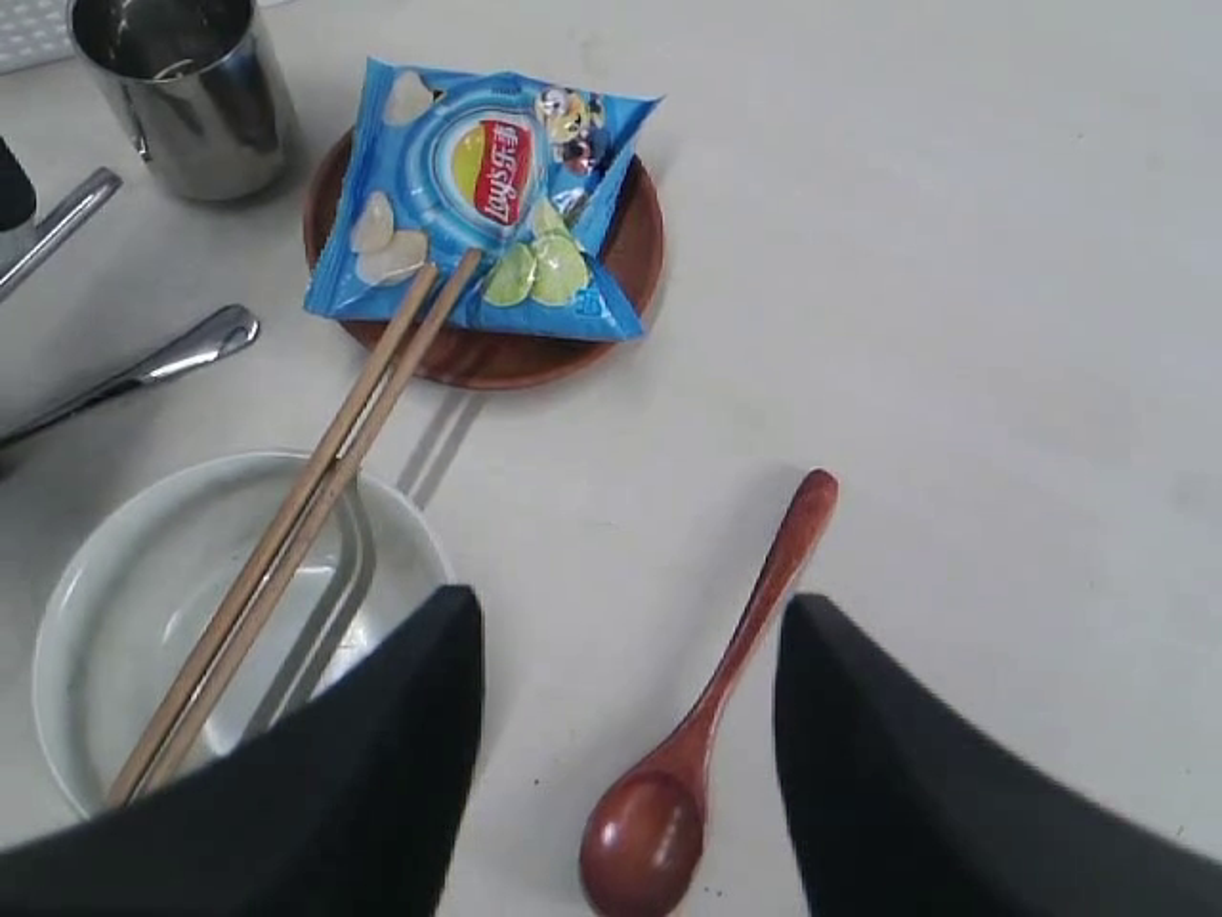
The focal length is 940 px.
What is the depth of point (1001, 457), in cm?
39.5
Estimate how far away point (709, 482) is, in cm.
38.1
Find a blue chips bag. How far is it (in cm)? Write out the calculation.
Pixel: (499, 163)
Endpoints: (344, 188), (614, 212)
Apparent span = √((614 - 344)² + (212 - 188)²) = 271 px
True span ≈ 10.8 cm
Distance = focal length × true span / apparent span = 940 × 10.8 / 271 = 37.5 cm
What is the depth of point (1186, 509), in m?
0.393
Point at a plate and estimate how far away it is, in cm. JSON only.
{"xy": [464, 358], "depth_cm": 38.1}
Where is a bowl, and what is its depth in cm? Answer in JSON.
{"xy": [142, 587], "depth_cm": 32.0}
